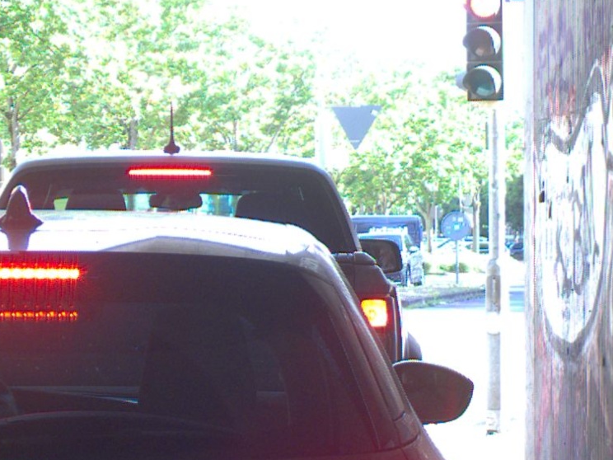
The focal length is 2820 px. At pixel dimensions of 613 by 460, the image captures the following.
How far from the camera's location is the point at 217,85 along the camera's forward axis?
78846 mm

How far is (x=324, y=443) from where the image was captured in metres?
4.56

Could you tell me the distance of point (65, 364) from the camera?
15.5 feet

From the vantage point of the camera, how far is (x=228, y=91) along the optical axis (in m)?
78.2

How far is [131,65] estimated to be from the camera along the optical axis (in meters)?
66.7

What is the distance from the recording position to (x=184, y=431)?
5.13 metres

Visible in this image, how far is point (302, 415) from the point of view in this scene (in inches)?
182

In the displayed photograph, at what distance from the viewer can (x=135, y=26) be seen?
69.5m

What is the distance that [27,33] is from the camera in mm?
61567
